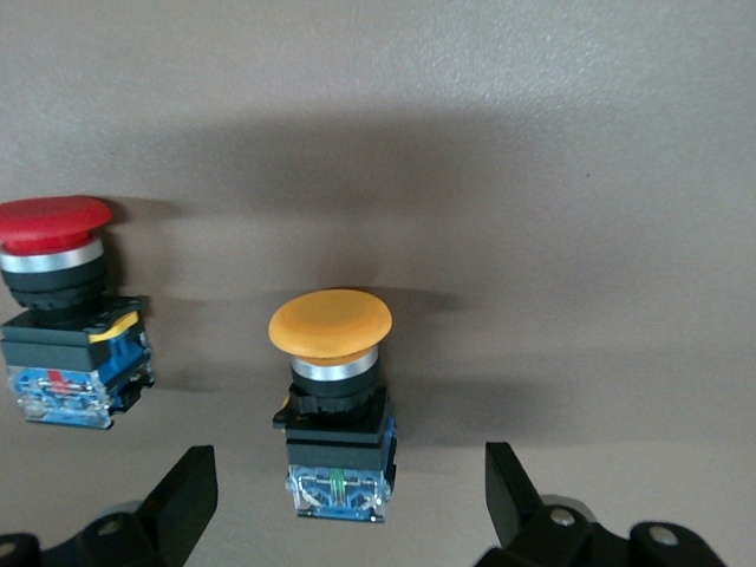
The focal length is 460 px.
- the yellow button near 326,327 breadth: 3.8cm
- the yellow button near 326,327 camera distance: 14.4cm
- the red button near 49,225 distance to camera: 14.3cm
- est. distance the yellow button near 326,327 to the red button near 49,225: 9.4cm
